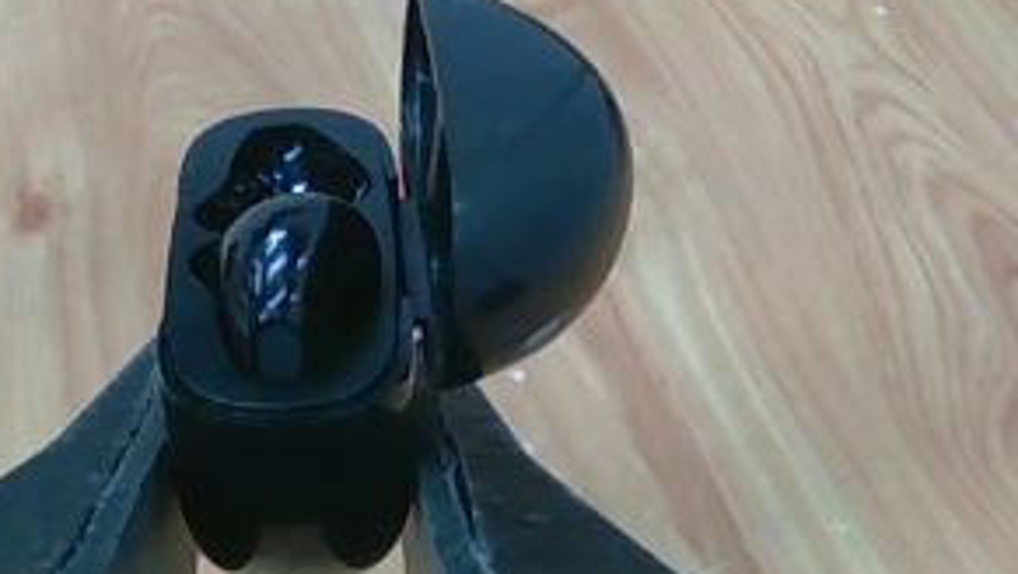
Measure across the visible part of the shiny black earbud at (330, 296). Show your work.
True size ≈ 4.9 cm
Endpoints: (176, 490), (545, 28)
Apparent size = √((545 - 176)² + (490 - 28)²) = 591 px
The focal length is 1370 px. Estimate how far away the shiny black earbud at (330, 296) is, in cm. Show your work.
Depth = focal length × true size / apparent size = 1370 × 4.9 / 591 = 11.4 cm
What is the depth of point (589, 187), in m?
0.104
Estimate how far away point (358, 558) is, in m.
0.115
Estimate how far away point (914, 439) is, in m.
0.339
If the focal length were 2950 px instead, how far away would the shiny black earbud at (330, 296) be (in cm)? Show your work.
Depth = focal length × true size / apparent size = 2950 × 4.9 / 591 = 24.5 cm
